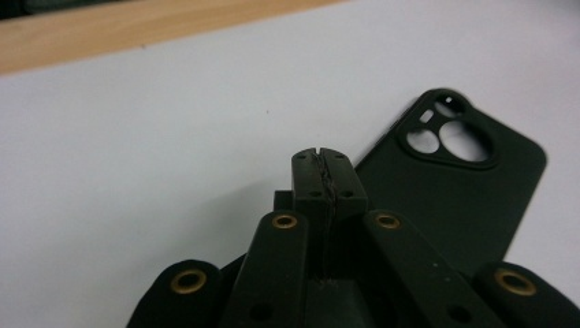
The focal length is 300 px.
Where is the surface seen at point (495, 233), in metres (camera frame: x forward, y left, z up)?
(0.135, -0.094, -0.031)

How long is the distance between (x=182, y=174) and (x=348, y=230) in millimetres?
100

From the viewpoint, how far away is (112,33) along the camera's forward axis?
22.9 cm

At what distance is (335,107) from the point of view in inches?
7.18

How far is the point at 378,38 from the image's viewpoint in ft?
0.738

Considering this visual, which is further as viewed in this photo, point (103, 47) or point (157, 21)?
point (157, 21)

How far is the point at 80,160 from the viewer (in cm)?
14.9

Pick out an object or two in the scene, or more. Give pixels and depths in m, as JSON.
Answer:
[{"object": "matte case", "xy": [452, 185], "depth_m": 0.147}]

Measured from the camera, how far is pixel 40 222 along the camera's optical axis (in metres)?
0.131

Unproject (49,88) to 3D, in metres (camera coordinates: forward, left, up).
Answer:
(0.173, 0.141, 0.045)

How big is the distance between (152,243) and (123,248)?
12mm

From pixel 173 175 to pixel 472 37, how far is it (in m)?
0.247

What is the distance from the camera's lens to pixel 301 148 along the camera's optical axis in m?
0.164

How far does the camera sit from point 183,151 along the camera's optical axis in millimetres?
157

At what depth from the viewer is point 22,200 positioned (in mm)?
135

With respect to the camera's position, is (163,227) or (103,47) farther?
(103,47)

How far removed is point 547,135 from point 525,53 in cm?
8.5

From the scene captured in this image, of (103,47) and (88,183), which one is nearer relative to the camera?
(88,183)
